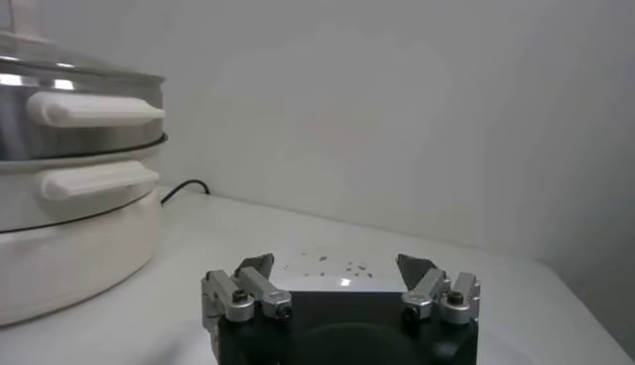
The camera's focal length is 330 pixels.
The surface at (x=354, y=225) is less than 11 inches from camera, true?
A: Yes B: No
B
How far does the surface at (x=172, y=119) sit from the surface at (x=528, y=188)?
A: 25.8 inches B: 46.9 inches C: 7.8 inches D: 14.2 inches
A
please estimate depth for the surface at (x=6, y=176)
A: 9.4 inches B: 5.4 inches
A
